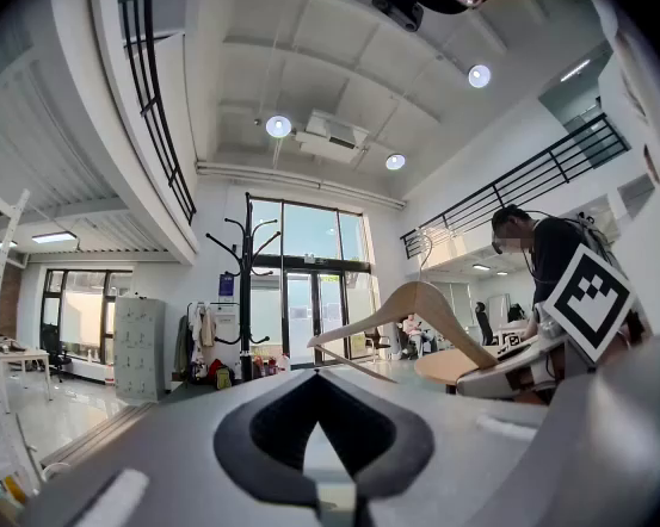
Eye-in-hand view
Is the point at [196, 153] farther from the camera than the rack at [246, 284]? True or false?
true

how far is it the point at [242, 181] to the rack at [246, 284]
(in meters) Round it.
4.20 m

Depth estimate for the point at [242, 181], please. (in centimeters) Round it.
393 cm

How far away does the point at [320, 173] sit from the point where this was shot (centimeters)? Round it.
454 cm

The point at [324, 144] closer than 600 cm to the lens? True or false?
true

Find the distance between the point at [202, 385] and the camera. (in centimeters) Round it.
210 cm

